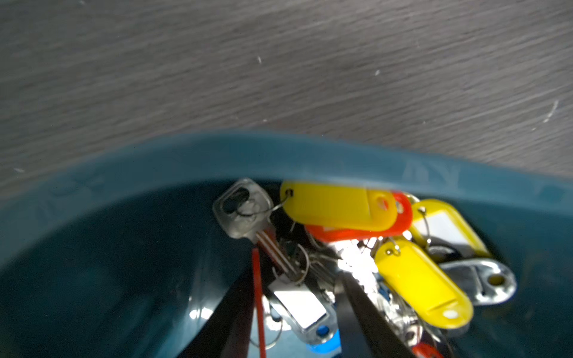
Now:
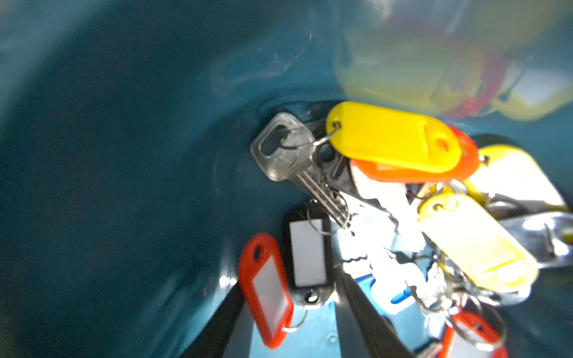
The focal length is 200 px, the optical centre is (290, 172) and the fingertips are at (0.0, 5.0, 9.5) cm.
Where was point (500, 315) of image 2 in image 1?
[450, 346]
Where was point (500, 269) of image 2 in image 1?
[443, 307]
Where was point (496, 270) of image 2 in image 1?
[440, 307]
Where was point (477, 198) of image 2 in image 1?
[420, 243]
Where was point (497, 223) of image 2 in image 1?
[437, 266]
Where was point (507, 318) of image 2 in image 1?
[455, 348]
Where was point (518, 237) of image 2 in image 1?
[454, 279]
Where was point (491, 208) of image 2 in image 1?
[431, 252]
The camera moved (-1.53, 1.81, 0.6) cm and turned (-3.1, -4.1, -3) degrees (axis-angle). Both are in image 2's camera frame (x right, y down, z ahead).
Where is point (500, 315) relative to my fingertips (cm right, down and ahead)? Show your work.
Match in image 1: (450, 346)
Lens distortion: small
Corrected for the turn = (450, 346) rotated by (3.1, 4.1, 3) degrees = (457, 346)
Disparity in x = 457 − 500 = -43 px
Pixels from centre = 457 − 290 = 167 px
Depth = (focal length × move right − pixels from centre × move ahead) ÷ disparity = (200 × (-1.53) − 167 × 0.6) ÷ (-43) = (-306 − 100.2) ÷ (-43) = -406.2 ÷ (-43) = 9.4 cm
Right of the camera ≈ 9.9 cm
Down from the camera ≈ 6.3 cm
Offset = (right, down, depth) − fingertips = (9.9, 6.3, 9.4) − (0.0, 5.0, 9.5) = (9.9, 1.3, -0.1) cm
If I closed now, would that point be between the fingertips? no
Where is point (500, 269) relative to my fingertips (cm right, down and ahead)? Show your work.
Match in image 1: (443, 307)
Lens distortion: small
Corrected for the turn = (443, 307) rotated by (3.1, 4.1, 3) degrees = (453, 307)
Disparity in x = 453 − 500 = -47 px
Pixels from centre = 453 − 290 = 163 px
Depth = (focal length × move right − pixels from centre × move ahead) ÷ disparity = (200 × (-1.53) − 163 × 0.6) ÷ (-47) = (-306 − 97.8) ÷ (-47) = -403.8 ÷ (-47) = 8.6 cm
Right of the camera ≈ 9.0 cm
Down from the camera ≈ 3.9 cm
Offset = (right, down, depth) − fingertips = (9.0, 3.9, 8.6) − (0.0, 5.0, 9.5) = (9.0, -1.1, -0.9) cm
If I closed now, would that point be between the fingertips? no
